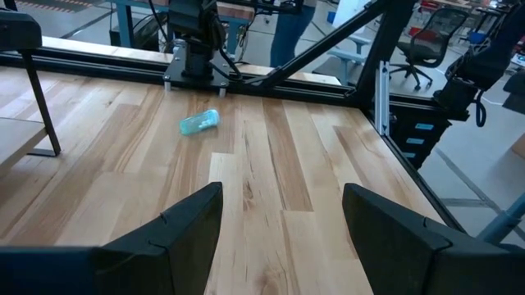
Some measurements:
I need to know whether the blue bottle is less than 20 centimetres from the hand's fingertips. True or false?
False
